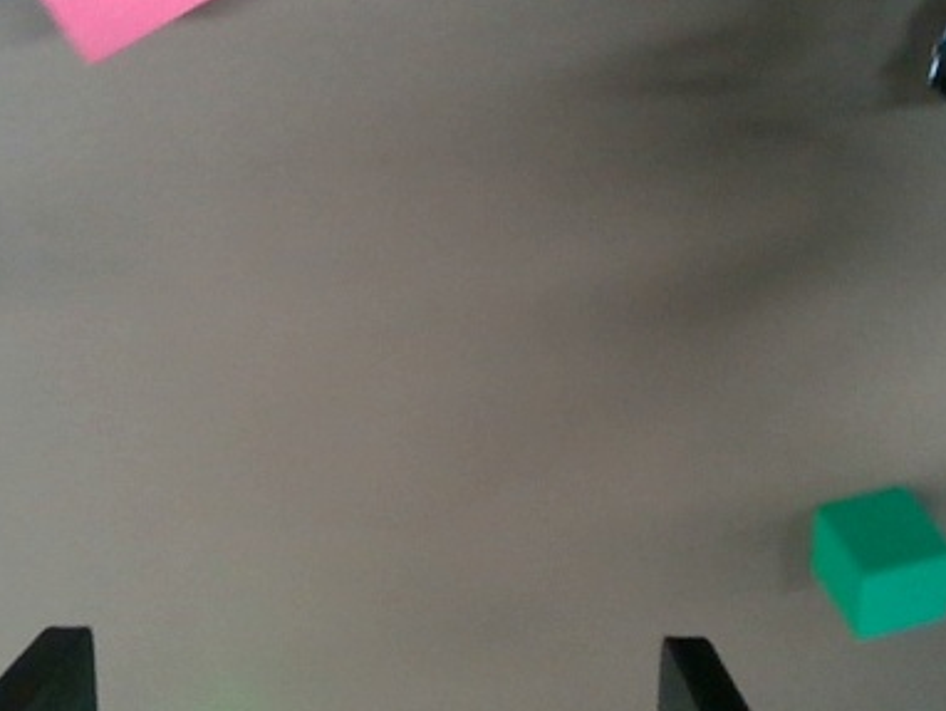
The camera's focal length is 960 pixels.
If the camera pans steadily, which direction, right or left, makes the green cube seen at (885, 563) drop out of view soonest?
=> left
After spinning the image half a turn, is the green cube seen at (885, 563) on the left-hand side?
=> yes
